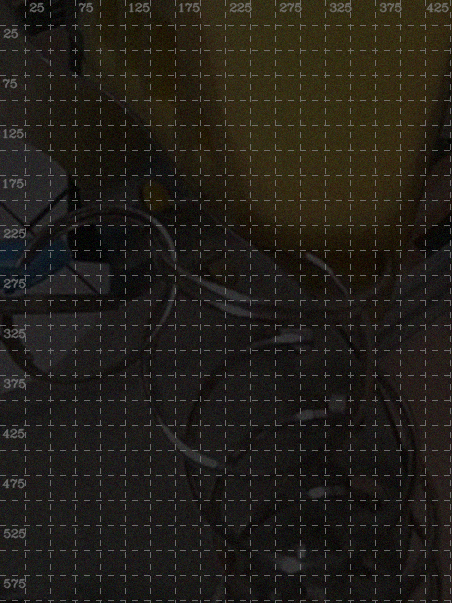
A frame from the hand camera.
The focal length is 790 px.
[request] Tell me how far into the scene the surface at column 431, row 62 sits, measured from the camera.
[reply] The camera is 0.08 meters from the surface at column 431, row 62.
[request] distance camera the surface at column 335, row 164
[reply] I'd say 0.08 meters.
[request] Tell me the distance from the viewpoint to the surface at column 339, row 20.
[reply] Around 0.08 meters.
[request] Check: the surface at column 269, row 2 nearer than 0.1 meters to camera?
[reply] Yes
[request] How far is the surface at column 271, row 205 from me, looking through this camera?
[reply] Estimated at 0.08 meters.
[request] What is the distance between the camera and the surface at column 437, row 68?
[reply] The surface at column 437, row 68 sits about 0.08 meters away.
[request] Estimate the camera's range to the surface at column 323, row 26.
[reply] Looks like 0.08 meters.
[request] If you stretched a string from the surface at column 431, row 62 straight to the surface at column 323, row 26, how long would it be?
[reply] Roughly 0.01 meters in a straight line.
